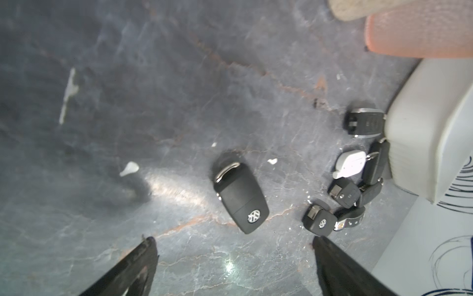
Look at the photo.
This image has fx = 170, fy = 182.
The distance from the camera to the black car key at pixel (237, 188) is 13 centimetres.
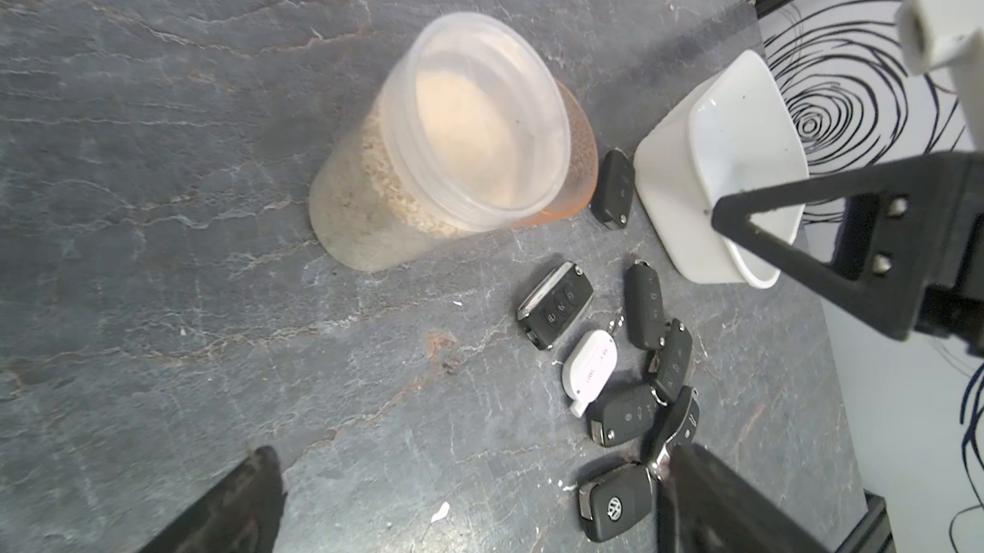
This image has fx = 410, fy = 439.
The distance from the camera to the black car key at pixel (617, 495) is 27 centimetres.
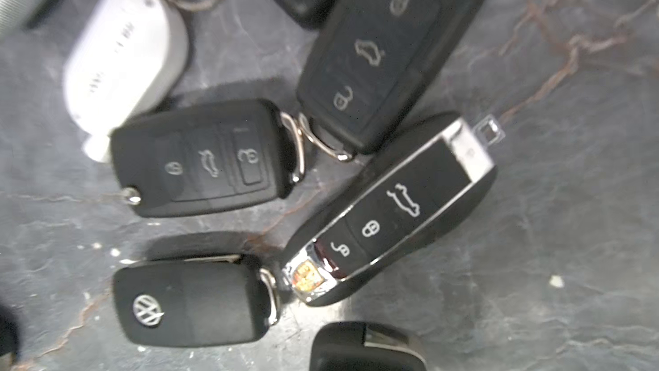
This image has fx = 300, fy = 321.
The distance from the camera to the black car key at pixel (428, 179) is 9 centimetres.
